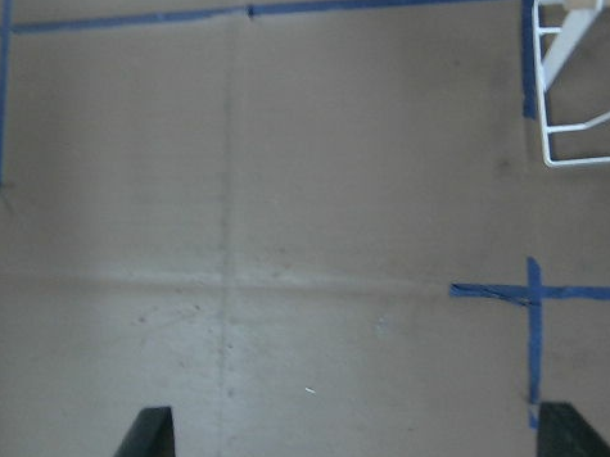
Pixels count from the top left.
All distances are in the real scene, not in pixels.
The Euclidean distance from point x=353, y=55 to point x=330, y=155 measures 3.8 inches.
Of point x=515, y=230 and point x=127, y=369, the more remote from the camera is point x=127, y=369.
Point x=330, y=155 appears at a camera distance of 22.0 inches.
